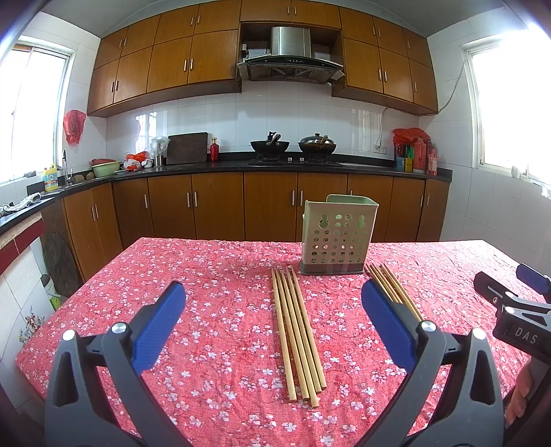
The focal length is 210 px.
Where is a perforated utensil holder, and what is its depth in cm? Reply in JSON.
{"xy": [337, 227], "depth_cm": 36.0}
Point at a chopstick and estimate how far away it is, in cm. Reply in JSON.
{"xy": [291, 391], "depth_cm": 16.5}
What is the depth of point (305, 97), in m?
1.78
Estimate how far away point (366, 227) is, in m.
0.36
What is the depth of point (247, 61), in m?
1.26
